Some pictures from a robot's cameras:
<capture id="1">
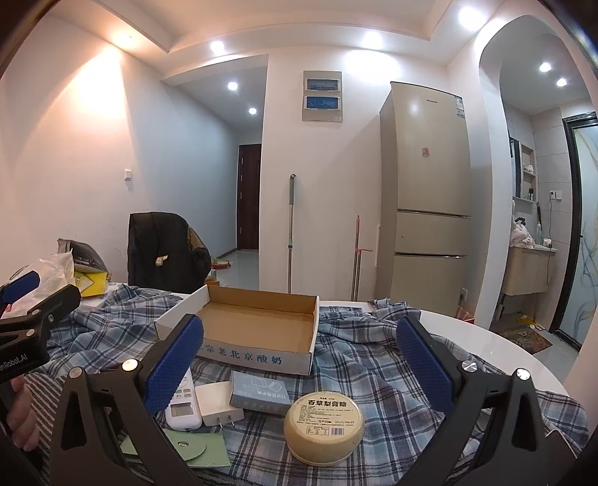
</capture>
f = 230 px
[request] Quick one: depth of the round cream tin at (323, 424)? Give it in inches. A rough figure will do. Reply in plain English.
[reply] The distance between the lens and the round cream tin at (323, 424) is 6 in.
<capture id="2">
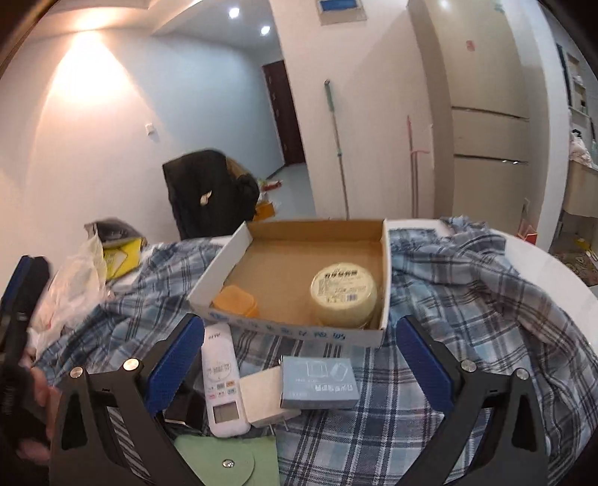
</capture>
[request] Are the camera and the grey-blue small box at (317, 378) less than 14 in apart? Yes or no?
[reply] Yes
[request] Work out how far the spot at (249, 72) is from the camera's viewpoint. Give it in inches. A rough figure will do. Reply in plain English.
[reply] The spot at (249, 72) has a depth from the camera of 116 in.
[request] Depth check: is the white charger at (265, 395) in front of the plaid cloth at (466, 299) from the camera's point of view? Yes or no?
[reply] Yes
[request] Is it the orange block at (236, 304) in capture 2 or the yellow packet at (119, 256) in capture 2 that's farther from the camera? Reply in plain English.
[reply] From the camera's viewpoint, the farther of the orange block at (236, 304) in capture 2 and the yellow packet at (119, 256) in capture 2 is the yellow packet.
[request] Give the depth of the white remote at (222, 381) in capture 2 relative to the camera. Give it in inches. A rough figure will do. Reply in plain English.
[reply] The camera depth at the white remote at (222, 381) in capture 2 is 7 in.
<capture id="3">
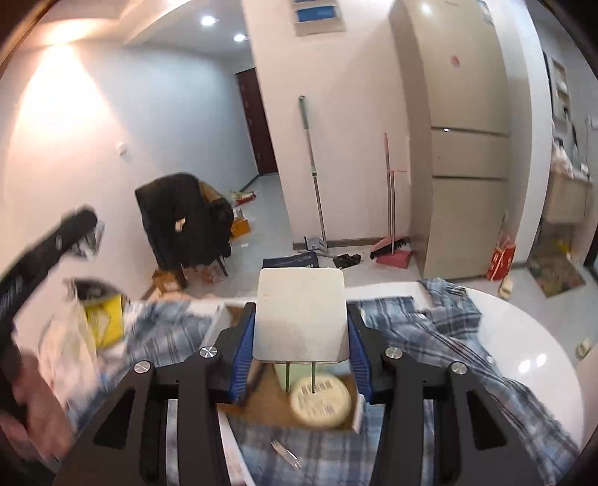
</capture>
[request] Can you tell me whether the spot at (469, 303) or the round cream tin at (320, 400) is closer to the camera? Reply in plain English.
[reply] Of the spot at (469, 303) and the round cream tin at (320, 400), the lower depth value goes to the round cream tin at (320, 400).
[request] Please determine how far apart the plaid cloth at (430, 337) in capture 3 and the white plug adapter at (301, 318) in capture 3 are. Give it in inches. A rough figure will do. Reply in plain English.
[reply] The 3D distance between the plaid cloth at (430, 337) in capture 3 and the white plug adapter at (301, 318) in capture 3 comes to 11 in.
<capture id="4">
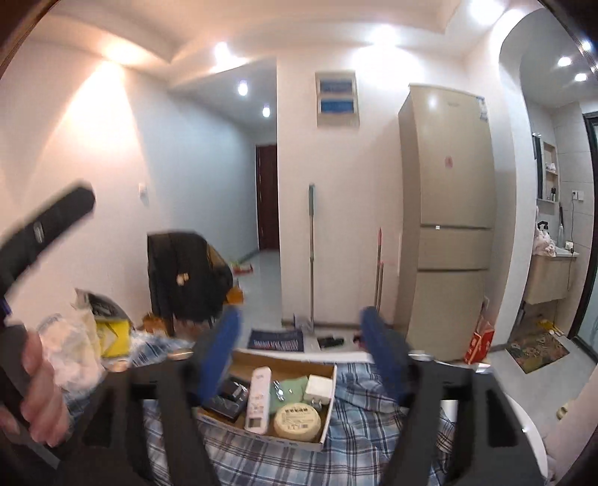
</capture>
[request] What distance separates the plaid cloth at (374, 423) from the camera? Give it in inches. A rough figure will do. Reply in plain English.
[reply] The estimated depth of the plaid cloth at (374, 423) from the camera is 12 in.
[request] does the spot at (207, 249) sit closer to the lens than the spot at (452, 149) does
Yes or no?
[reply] No
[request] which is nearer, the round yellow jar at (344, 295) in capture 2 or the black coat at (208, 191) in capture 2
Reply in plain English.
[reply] In the comparison between the round yellow jar at (344, 295) in capture 2 and the black coat at (208, 191) in capture 2, the closer to the camera is the round yellow jar.
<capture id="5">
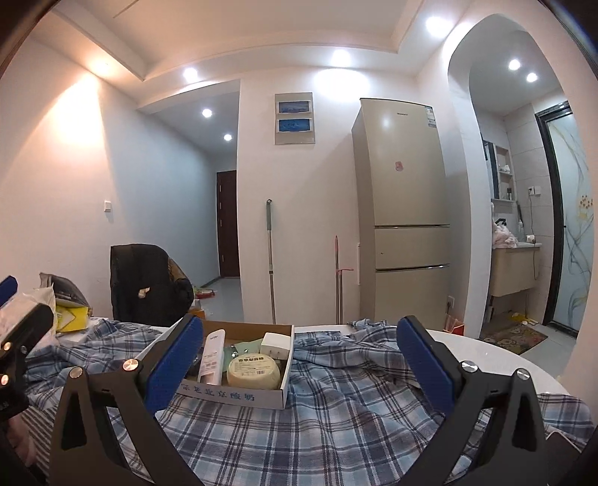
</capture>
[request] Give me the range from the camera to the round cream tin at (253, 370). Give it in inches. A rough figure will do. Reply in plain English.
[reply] Measured from the camera, the round cream tin at (253, 370) is 10 in away.
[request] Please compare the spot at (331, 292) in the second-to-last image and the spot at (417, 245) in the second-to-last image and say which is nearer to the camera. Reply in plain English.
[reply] When the spot at (331, 292) in the second-to-last image and the spot at (417, 245) in the second-to-last image are compared by distance to the camera, the closer is the spot at (417, 245) in the second-to-last image.
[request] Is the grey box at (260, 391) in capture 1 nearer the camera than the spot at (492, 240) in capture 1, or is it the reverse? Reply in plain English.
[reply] Of the two, the grey box at (260, 391) in capture 1 and the spot at (492, 240) in capture 1, the one nearest the camera is the grey box at (260, 391) in capture 1.
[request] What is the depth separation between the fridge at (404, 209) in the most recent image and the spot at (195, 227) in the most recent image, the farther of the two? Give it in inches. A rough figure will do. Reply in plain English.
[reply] The depth gap between the fridge at (404, 209) in the most recent image and the farther spot at (195, 227) in the most recent image is 90 in.
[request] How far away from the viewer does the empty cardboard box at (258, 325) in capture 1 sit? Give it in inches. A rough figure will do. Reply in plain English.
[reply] The empty cardboard box at (258, 325) in capture 1 sits 15 in from the camera.
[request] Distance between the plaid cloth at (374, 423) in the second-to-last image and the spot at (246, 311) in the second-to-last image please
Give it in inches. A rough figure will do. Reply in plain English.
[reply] The distance from the plaid cloth at (374, 423) in the second-to-last image to the spot at (246, 311) in the second-to-last image is 81 in.
